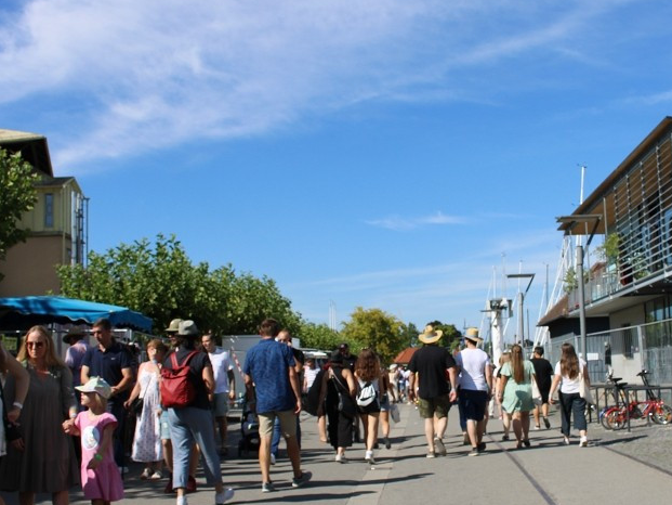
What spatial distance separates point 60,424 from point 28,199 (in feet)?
38.1

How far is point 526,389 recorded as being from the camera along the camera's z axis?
51.9 ft

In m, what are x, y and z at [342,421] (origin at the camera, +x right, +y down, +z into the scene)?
(0.09, 2.41, 14.47)

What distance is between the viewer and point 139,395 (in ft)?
38.1

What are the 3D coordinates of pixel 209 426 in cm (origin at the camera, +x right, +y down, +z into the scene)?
(-120, 166, 973)

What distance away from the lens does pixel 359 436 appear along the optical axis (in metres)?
19.3

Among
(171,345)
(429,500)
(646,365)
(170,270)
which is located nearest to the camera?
(429,500)

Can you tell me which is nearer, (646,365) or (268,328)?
(268,328)

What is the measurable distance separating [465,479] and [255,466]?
3588 millimetres

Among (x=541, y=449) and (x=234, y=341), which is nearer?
(x=541, y=449)

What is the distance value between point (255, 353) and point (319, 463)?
4022 millimetres

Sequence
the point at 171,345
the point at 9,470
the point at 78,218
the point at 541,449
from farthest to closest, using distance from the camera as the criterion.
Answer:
the point at 78,218 → the point at 541,449 → the point at 171,345 → the point at 9,470

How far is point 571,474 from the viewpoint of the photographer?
37.9ft

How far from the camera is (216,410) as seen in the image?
14.4 metres

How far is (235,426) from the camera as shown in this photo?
2412cm

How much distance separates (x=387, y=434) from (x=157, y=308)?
63.9 ft

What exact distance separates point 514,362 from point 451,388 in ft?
6.52

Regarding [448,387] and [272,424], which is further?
[448,387]

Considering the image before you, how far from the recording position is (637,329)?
25.3 meters

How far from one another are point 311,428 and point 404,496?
13.0 m

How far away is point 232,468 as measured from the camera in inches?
541

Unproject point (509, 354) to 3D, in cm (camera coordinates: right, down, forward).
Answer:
(288, 170, 1665)

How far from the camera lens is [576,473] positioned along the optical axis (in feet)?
38.2
